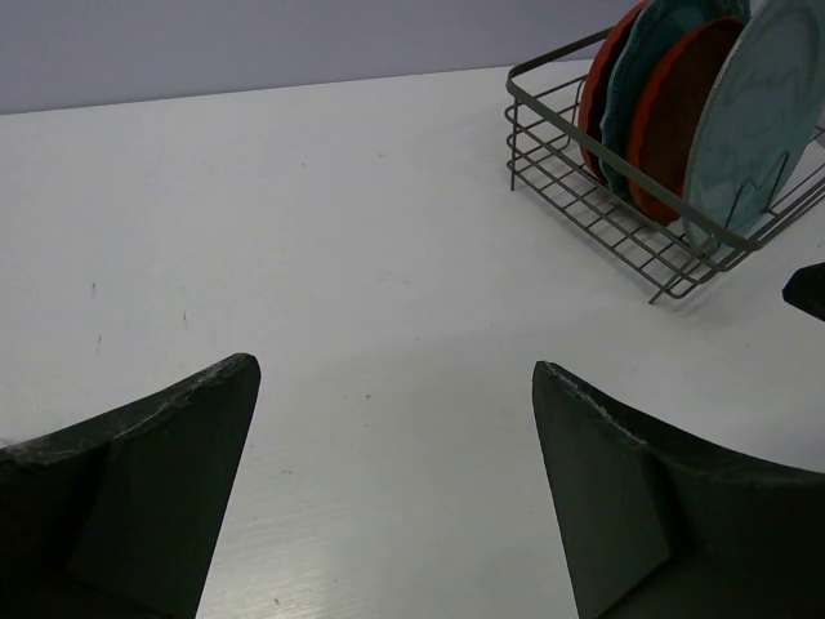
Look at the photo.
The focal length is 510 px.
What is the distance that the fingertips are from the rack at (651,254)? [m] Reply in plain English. Measured at the fingertips, my distance to the rack at (651,254) is 0.380 metres.
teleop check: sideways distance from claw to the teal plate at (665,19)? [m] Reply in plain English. The lateral move that lines the hand up with the teal plate at (665,19) is 0.209 metres to the right.
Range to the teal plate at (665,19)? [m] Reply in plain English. The teal plate at (665,19) appears at a camera distance of 0.408 metres.
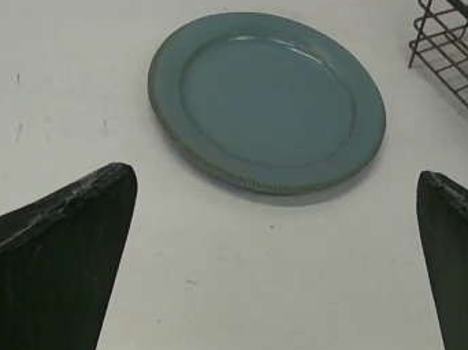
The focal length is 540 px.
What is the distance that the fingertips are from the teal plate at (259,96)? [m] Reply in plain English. Measured at the fingertips, my distance to the teal plate at (259,96) is 0.350 metres.
